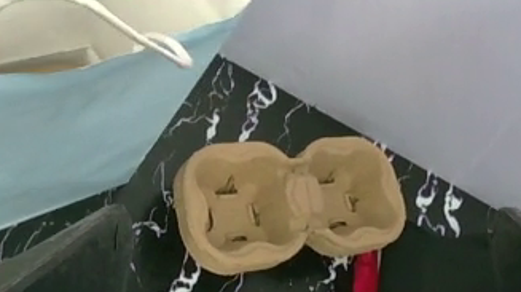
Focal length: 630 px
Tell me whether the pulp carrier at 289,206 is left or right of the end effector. Left.
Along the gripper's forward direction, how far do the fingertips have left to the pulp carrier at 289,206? Approximately 219 millimeters.
